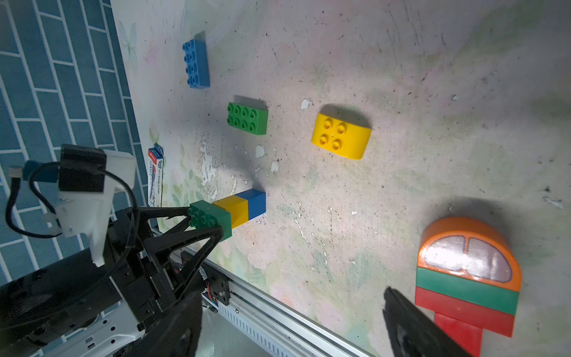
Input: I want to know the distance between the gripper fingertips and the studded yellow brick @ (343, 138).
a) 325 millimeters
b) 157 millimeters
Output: b
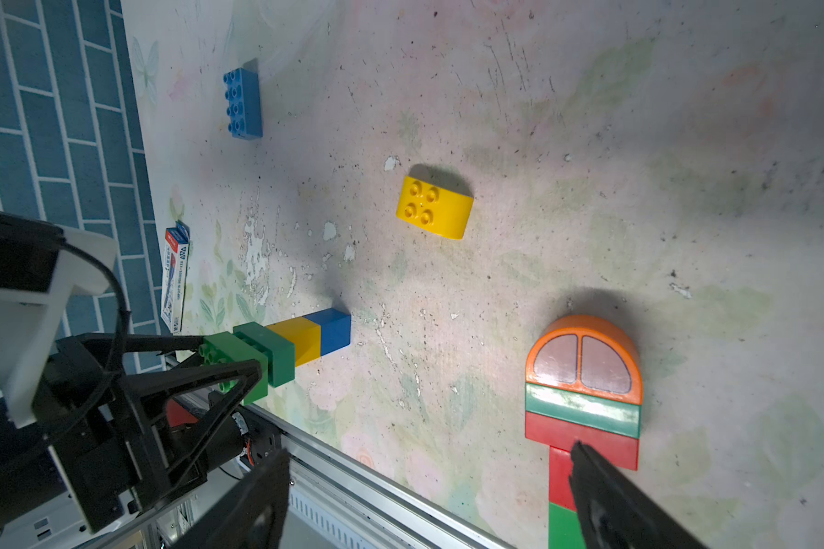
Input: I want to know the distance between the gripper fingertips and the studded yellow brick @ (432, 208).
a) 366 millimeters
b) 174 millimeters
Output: b
